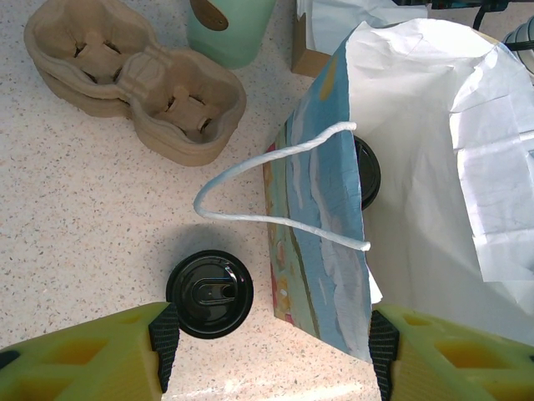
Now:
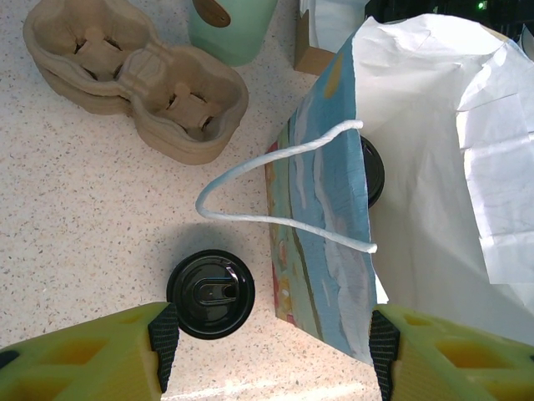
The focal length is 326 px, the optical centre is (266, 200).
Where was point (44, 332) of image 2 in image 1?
[45, 332]
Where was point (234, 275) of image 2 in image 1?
[232, 275]
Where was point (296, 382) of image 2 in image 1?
[295, 381]
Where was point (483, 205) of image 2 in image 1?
[476, 205]
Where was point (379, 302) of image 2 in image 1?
[373, 299]
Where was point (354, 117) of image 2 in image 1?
[347, 119]
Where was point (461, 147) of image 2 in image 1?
[455, 148]
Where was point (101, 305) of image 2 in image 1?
[101, 305]
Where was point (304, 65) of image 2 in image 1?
[302, 67]
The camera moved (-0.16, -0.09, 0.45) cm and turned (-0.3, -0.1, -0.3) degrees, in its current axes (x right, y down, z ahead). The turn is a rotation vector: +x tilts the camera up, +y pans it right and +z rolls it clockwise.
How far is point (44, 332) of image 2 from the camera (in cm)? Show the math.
In image 1: (45, 332)
Lens distortion: small
Without the rotation = (45, 332) rotated by (0.3, 0.1, 0.3) degrees = (46, 329)
Parallax in y = 329 − 332 = -3 px, too small to triangulate
Depth by eye ≈ 33.7 cm
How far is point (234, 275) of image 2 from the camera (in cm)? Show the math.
In image 1: (232, 275)
Lens distortion: small
Without the rotation = (232, 275) rotated by (0.3, 0.1, 0.3) degrees = (232, 273)
Parallax in x = 232 − 234 = -2 px, too small to triangulate
Depth by eye ≈ 35.1 cm
